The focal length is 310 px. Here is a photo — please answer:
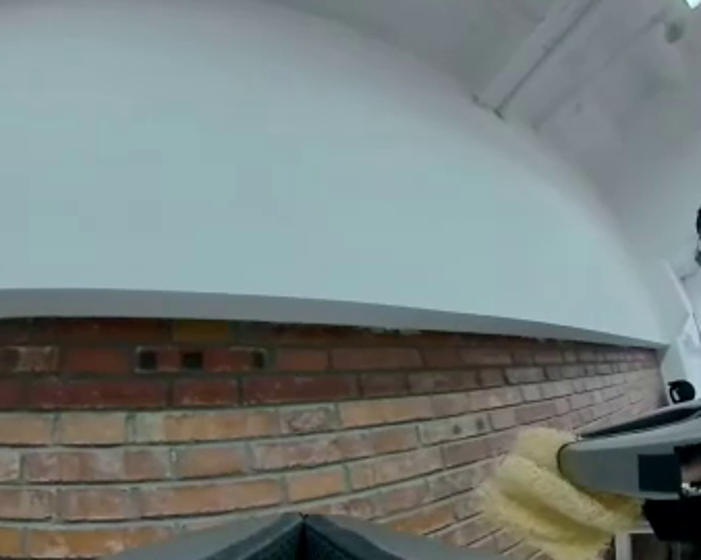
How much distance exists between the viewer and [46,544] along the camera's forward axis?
205 millimetres

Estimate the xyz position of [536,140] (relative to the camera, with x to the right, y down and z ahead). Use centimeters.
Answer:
(125.4, -98.5, 204.0)

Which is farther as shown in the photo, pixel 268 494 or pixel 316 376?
pixel 316 376

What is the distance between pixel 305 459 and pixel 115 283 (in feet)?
1.34

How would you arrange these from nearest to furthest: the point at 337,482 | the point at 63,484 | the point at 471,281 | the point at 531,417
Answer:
the point at 63,484
the point at 337,482
the point at 471,281
the point at 531,417

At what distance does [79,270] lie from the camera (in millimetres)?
329

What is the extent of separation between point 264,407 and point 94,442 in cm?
28.2

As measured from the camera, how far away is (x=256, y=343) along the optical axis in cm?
54.0

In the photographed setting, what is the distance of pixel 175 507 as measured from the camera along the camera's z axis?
32.9 cm

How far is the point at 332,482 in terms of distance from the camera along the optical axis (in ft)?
1.52

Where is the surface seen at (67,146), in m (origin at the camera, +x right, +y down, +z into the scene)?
(-0.467, -0.266, 0.416)

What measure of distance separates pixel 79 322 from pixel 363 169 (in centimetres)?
65.7

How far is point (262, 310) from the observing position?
1.575 feet

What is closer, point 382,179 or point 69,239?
point 69,239

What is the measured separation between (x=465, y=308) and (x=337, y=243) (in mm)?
305

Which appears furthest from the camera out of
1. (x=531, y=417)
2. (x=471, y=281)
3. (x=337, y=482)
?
(x=531, y=417)

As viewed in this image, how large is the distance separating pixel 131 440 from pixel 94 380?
4.58 inches

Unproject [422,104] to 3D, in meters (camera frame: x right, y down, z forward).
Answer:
(0.282, -0.678, 1.200)

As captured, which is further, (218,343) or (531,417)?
(531,417)

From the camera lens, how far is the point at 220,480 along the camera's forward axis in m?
0.38

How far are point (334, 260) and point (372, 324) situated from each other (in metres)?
0.16

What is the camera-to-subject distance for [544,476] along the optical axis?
155 mm

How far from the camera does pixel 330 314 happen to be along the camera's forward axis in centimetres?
54.4
